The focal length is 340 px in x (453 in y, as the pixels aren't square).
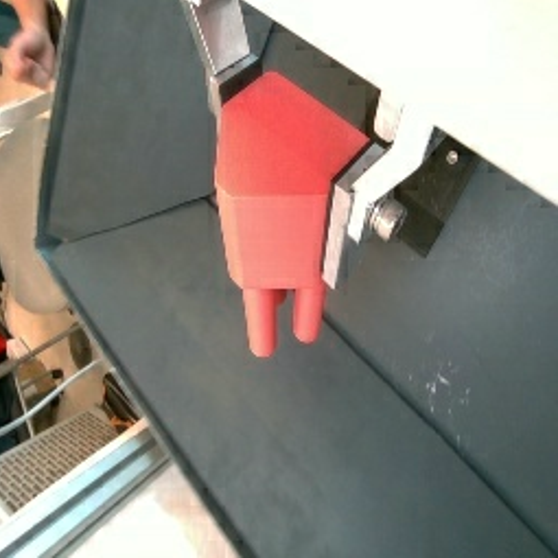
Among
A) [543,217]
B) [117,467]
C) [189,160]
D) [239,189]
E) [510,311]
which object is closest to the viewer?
[239,189]

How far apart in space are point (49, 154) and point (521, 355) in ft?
1.921

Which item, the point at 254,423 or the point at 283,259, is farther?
the point at 254,423

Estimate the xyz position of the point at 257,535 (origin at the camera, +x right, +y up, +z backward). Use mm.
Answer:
(-23, -199, -351)

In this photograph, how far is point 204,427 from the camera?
38.9cm

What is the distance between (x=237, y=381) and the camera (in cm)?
40.8

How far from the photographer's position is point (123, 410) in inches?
51.12

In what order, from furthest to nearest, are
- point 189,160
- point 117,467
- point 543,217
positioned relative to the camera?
point 189,160, point 117,467, point 543,217

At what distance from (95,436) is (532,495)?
1.309 meters

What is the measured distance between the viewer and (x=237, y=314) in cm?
43.8

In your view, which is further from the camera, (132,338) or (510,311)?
(132,338)

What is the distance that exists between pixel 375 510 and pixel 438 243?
0.729ft

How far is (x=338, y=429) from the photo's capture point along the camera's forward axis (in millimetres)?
386

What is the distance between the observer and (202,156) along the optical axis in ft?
1.557

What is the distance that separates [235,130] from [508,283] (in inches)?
13.10

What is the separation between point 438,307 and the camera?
0.376 m

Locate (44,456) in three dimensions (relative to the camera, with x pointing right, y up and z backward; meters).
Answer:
(-0.794, -0.452, -1.131)

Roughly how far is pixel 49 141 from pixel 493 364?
0.568 m

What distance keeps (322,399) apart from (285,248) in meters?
0.305

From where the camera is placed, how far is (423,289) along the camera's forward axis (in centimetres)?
38.1

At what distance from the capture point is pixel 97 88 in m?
0.415

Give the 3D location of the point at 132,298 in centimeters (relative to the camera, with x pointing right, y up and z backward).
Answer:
(-19.5, -2.0, -44.9)
